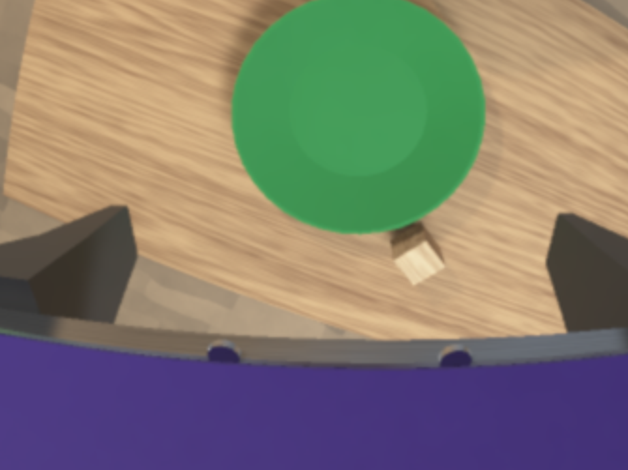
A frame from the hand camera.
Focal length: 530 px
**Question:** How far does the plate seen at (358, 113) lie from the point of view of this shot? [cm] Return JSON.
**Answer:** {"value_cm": 33.6}

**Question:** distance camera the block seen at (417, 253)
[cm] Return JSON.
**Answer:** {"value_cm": 36.2}

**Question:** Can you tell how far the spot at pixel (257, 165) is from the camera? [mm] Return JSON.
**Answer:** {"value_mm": 342}

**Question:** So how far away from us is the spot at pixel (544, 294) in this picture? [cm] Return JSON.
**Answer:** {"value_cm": 41.1}

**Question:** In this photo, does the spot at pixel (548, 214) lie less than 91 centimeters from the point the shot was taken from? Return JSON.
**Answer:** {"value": true}

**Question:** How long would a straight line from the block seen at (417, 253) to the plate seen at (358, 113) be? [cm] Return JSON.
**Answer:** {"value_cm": 10.5}

